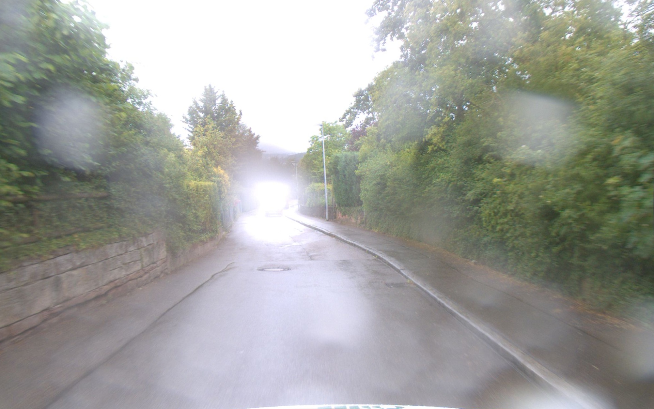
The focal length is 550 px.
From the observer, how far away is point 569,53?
27.7ft

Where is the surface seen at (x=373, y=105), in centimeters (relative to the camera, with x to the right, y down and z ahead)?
(110, -245, 1474)

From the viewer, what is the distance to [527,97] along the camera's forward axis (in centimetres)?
1033

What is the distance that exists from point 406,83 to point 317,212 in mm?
30617

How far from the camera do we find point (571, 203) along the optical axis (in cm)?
640

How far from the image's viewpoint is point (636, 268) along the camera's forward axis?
625 cm

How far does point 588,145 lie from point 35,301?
6.40 metres

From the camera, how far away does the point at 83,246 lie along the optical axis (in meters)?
7.48

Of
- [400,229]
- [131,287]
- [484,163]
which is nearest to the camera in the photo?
[131,287]

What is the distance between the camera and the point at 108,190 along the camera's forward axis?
895 centimetres

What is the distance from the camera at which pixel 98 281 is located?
7.95 meters

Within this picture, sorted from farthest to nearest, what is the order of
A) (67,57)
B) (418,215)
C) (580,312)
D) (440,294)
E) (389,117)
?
(418,215) > (389,117) > (440,294) > (580,312) > (67,57)

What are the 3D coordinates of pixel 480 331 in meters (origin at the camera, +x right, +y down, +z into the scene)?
(1.70, 1.43, 6.33)

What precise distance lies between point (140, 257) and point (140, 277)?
35cm

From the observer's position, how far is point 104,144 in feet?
30.6

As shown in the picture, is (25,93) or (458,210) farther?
(458,210)

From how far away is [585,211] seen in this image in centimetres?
622

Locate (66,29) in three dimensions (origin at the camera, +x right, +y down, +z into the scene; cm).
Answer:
(-278, -170, 574)

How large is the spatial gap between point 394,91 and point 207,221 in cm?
747

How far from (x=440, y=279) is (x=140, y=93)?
6.80m

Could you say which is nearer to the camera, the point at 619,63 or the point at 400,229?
the point at 619,63

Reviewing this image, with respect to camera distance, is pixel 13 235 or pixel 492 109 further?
pixel 492 109

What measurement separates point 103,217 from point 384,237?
40.6ft
